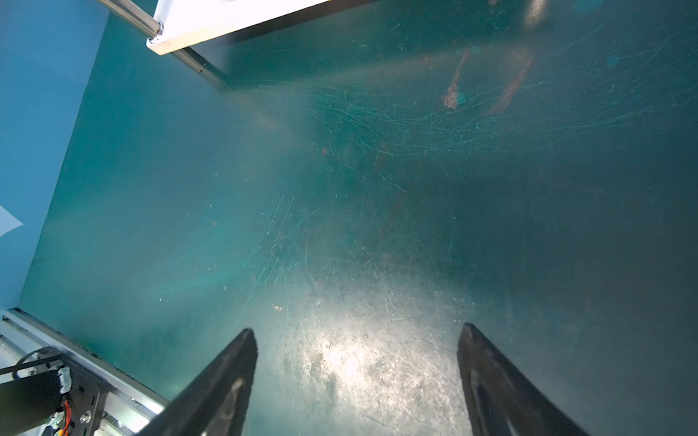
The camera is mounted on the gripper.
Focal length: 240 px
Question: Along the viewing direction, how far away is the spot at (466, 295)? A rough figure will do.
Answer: 19 cm

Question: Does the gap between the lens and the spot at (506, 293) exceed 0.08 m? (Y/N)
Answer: Y

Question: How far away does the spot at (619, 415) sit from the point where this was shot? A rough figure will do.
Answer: 15 cm

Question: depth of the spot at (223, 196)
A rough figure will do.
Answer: 32 cm

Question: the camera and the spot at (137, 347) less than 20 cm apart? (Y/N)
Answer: N

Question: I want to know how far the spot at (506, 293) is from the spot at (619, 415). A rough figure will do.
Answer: 8 cm

